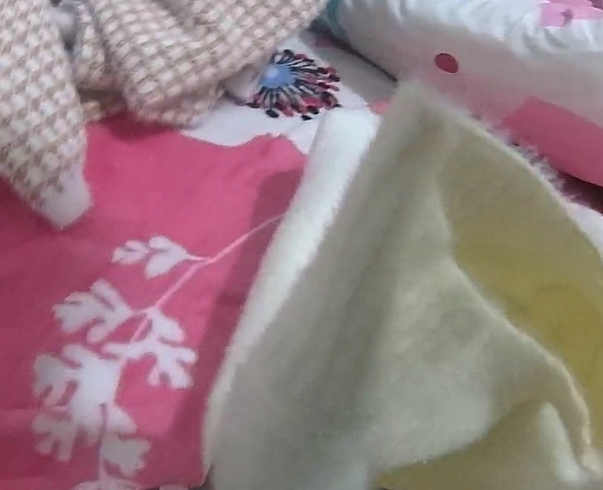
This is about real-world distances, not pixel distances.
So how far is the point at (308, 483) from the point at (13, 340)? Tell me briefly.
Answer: Close to 19.7 cm.
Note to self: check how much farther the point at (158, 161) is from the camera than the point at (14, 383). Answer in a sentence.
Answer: The gap is 12.3 cm.
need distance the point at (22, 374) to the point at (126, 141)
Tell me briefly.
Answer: Estimated: 17.7 cm.
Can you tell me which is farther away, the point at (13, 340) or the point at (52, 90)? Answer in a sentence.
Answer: The point at (52, 90) lies farther out.
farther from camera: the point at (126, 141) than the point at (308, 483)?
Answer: yes
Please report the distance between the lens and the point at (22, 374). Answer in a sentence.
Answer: It's 22.0 cm away.
